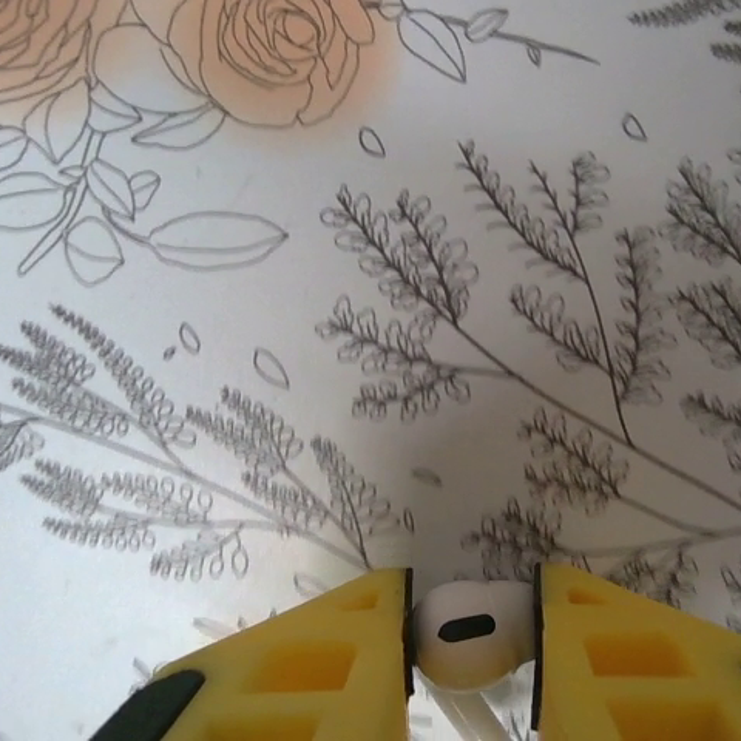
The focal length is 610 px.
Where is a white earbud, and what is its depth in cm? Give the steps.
Position in the image: (474, 625)
Endpoints: (473, 582), (473, 690)
Span in the image = 690 - 582 = 108 px
Actual span ≈ 1.5 cm
Depth = focal length * actual span / span in the image = 610 * 1.5 / 108 = 8.5 cm
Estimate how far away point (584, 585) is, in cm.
8.2
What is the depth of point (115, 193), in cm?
8.8
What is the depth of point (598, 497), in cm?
9.6
